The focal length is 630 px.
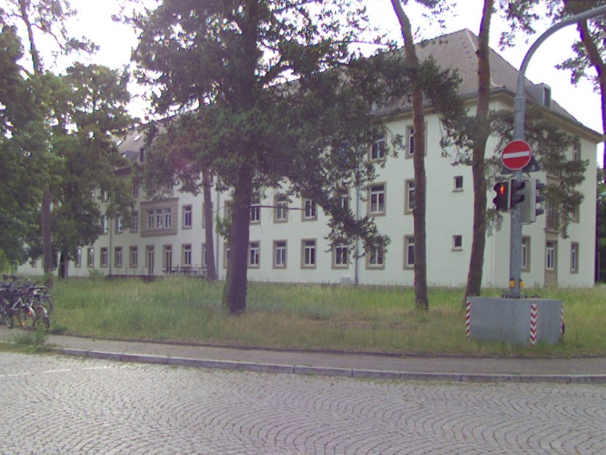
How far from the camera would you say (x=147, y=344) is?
12.2m

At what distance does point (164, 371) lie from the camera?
30.5ft

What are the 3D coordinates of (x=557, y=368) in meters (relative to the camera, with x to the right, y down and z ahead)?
(4.19, 2.29, 11.10)

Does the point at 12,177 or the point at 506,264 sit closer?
the point at 12,177

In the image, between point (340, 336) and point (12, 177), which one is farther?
point (12, 177)

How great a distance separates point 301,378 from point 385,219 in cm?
3471

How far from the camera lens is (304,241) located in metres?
48.1

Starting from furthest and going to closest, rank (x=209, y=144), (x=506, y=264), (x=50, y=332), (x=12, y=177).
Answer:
(x=506, y=264) → (x=12, y=177) → (x=50, y=332) → (x=209, y=144)

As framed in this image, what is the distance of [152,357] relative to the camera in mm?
10824

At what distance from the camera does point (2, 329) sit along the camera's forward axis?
1474 centimetres

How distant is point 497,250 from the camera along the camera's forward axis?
3850 centimetres

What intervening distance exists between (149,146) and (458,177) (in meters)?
30.6

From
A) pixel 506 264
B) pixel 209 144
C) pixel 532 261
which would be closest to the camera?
pixel 209 144

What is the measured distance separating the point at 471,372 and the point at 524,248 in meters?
32.8

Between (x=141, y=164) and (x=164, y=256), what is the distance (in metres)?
48.2

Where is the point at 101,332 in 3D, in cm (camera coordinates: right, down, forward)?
(-454, 226, 1349)

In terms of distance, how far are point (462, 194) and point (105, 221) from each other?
41333 mm

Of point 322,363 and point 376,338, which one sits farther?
point 376,338

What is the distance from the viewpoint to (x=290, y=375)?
9.53m

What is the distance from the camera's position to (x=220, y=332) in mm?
13263

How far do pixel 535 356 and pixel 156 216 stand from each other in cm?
5205

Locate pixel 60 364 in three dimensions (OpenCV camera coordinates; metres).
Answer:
(-3.93, 2.13, 9.63)

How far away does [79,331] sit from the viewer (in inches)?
549
